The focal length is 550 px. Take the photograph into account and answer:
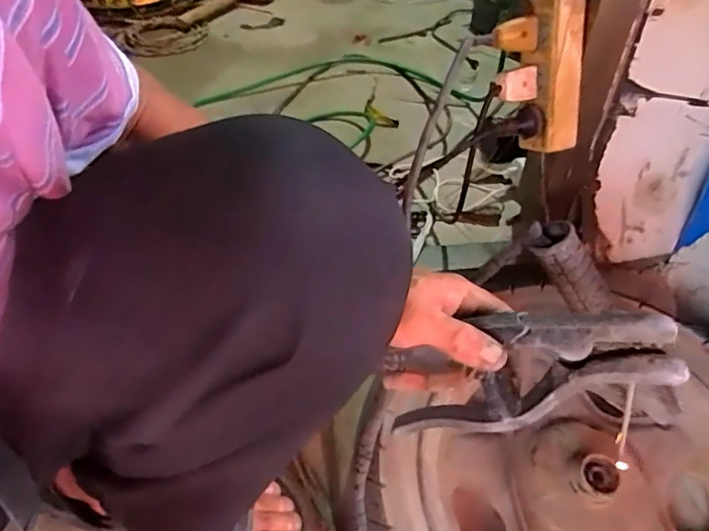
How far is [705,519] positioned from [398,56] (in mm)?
1078

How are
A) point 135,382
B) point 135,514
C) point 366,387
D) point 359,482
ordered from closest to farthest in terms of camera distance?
point 135,382 → point 135,514 → point 359,482 → point 366,387

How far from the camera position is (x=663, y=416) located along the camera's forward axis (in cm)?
58.8

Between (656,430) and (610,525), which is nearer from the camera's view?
(610,525)

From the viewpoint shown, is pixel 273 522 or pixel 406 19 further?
pixel 406 19

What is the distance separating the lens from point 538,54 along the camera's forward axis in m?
0.58

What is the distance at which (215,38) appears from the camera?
1341 mm

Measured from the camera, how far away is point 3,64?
20.5cm

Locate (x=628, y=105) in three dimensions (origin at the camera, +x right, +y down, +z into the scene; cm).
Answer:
(29.7, -17.4, 62.1)

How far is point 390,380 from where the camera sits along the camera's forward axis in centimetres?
42.4

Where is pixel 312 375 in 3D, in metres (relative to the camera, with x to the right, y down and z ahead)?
(-0.018, 0.047, 0.233)

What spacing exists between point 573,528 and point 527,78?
1.454 feet

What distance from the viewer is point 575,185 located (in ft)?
2.27

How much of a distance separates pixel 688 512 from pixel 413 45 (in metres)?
1.07

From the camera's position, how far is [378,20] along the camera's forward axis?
1.47m

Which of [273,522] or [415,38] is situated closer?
[273,522]

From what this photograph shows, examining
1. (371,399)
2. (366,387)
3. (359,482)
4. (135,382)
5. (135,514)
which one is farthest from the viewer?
(366,387)

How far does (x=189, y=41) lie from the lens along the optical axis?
1337mm

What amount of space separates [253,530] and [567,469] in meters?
0.30

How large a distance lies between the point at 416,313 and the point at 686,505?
407 millimetres

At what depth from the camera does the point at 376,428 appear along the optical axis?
1.697 ft

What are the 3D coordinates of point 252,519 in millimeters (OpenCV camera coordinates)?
(-95, 235, 502)

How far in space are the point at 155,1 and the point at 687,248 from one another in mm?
1307
